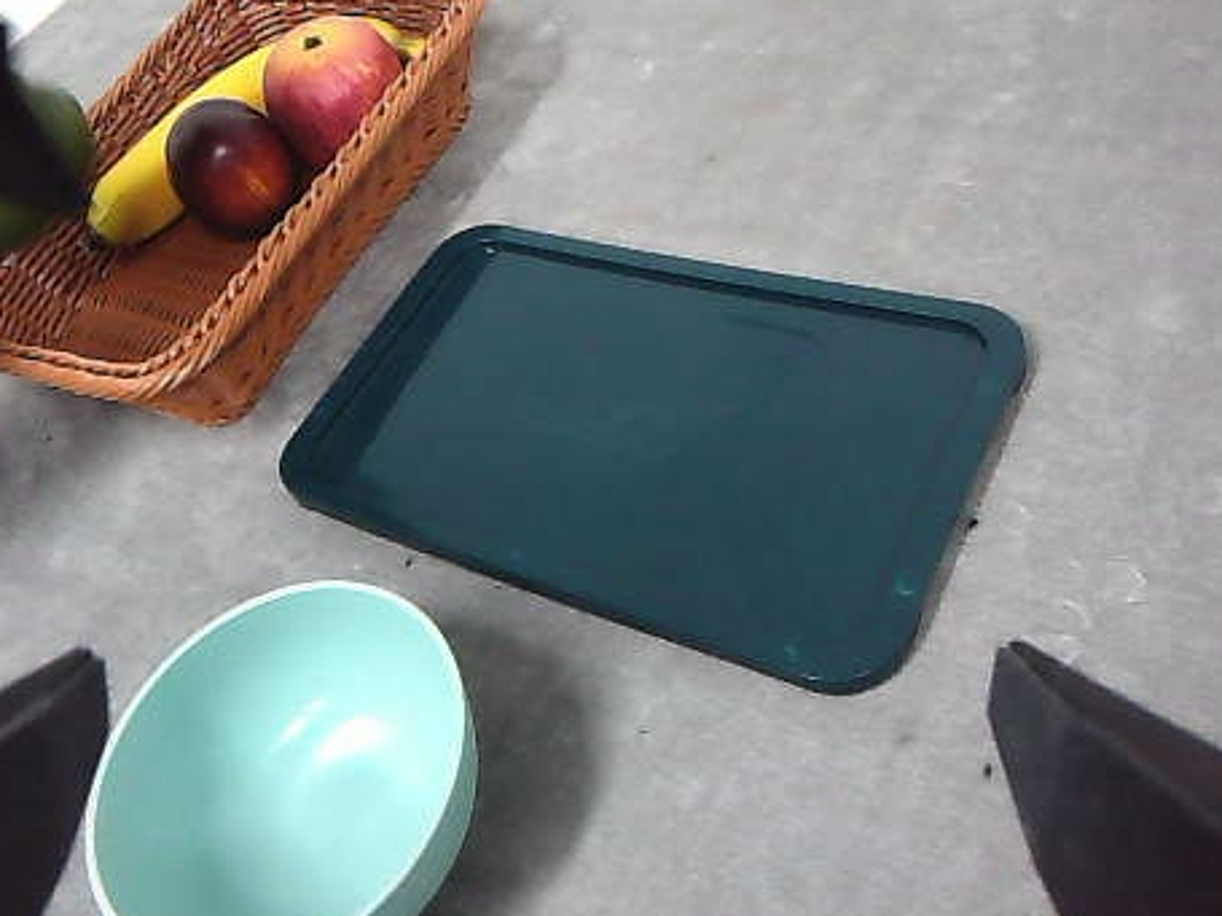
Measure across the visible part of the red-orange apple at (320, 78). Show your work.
Actual size ≈ 6.7 cm
Edge pixels: (280, 127), (369, 20)
Size in pixels = √((369 - 280)² + (127 - 20)²) = 139 px
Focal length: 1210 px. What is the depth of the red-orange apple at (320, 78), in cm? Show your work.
Depth = focal length × actual size / size in pixels = 1210 × 6.7 / 139 = 58.3 cm
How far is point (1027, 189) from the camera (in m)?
0.489
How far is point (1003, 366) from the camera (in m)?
0.426
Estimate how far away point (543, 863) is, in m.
0.370
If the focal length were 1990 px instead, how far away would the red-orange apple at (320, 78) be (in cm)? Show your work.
Depth = focal length × actual size / size in pixels = 1990 × 6.7 / 139 = 95.9 cm
